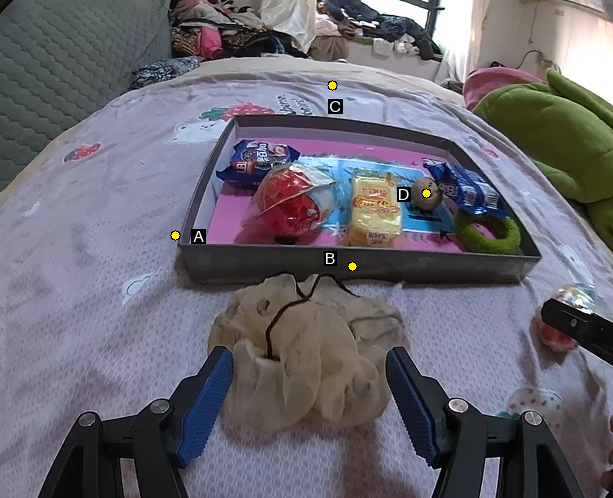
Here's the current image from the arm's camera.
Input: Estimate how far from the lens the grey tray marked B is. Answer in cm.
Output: ~17.0 centimetres
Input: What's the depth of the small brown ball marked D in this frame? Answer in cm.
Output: ~23.0 centimetres
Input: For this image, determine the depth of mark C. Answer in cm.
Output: ~57.1 centimetres
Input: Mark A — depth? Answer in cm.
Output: ~19.1 centimetres
